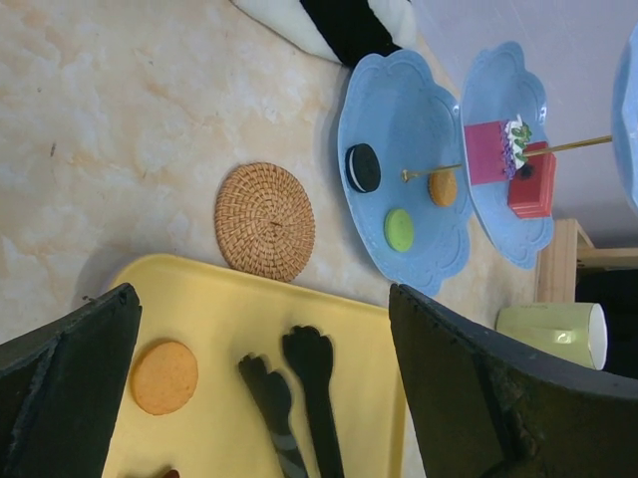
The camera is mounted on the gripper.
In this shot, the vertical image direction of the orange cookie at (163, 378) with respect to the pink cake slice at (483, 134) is down.
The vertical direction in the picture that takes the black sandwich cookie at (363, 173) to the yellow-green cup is down.
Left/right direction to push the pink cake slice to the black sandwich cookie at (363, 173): left.
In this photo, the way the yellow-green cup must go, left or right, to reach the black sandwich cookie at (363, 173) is left.
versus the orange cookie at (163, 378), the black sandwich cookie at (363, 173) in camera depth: farther
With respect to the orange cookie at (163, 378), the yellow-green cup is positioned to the right in the frame.
